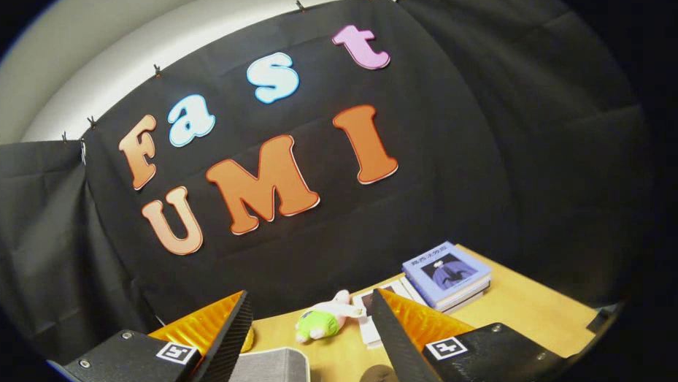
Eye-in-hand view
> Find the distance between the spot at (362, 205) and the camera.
859 millimeters
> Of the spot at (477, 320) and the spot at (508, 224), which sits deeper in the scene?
The spot at (508, 224)
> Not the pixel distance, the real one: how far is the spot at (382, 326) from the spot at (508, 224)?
1062 millimeters
